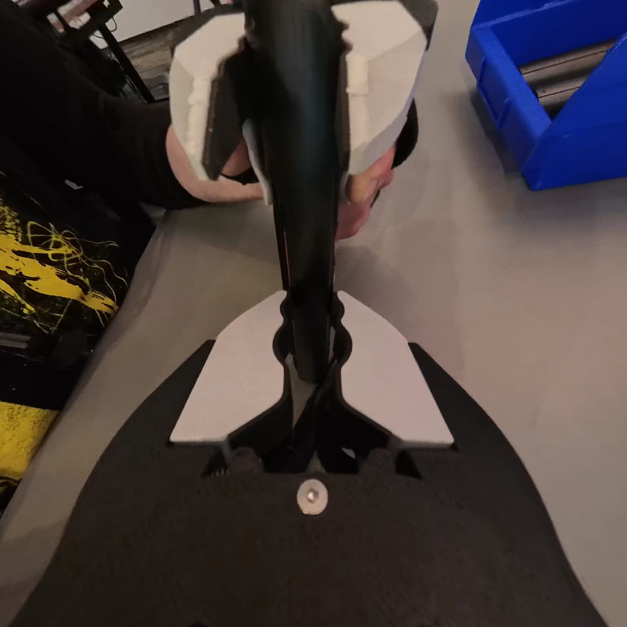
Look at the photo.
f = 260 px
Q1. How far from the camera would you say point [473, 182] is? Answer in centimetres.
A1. 24 cm

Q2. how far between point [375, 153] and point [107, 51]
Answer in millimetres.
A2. 4265 mm

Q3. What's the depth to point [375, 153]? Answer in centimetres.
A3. 7 cm

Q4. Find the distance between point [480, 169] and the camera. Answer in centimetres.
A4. 25 cm

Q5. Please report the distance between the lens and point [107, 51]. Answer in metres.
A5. 2.68 m

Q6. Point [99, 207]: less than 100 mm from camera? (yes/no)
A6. no

